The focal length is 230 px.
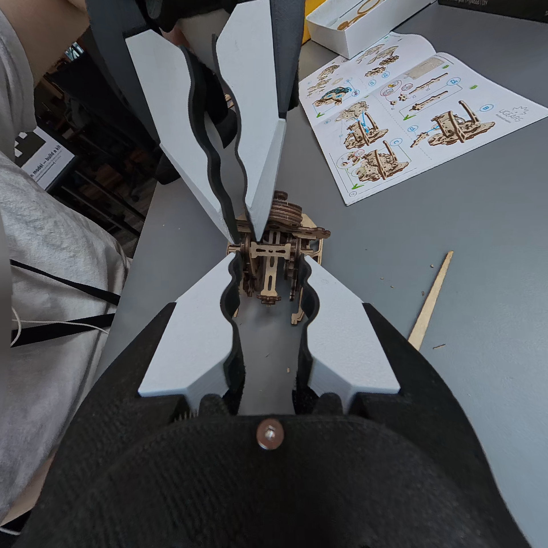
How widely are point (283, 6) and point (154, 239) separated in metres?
0.320

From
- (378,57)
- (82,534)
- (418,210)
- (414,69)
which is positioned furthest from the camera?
(378,57)

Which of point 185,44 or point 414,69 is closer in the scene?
point 185,44

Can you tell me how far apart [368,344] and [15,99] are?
0.453 m

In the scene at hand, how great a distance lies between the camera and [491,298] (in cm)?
12.3

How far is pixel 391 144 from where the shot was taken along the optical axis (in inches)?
8.30

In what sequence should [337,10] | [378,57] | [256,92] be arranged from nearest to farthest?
1. [256,92]
2. [378,57]
3. [337,10]

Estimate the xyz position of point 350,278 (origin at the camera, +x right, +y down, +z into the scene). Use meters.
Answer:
(0.056, 0.003, 0.168)

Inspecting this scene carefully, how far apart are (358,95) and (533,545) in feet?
1.182

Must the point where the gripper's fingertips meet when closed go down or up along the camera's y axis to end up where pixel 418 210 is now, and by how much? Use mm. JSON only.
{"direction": "up", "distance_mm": 33}

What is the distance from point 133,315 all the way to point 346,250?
0.253 meters

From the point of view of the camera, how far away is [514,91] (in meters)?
0.177

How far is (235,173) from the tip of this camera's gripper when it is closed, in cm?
21.1

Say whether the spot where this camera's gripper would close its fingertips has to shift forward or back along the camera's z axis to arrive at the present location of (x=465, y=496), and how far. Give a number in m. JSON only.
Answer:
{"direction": "back", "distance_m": 0.109}

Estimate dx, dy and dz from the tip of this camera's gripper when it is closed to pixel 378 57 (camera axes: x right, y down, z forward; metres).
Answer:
(0.128, -0.248, 0.125)

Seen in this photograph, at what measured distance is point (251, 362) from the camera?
0.566ft

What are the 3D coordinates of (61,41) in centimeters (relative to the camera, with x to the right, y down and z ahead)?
(-26.8, -29.4, 29.0)

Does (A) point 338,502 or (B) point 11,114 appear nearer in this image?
(A) point 338,502

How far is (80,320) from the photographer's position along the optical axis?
256 millimetres

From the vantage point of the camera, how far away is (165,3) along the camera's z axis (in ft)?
0.314

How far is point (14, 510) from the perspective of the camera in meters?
0.210

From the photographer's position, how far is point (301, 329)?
0.167m

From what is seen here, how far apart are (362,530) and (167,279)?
282 mm

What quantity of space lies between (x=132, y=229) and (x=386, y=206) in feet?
3.514

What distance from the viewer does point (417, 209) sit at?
16.9 centimetres

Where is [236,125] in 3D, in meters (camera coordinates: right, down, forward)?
(-0.061, -0.245, 0.379)
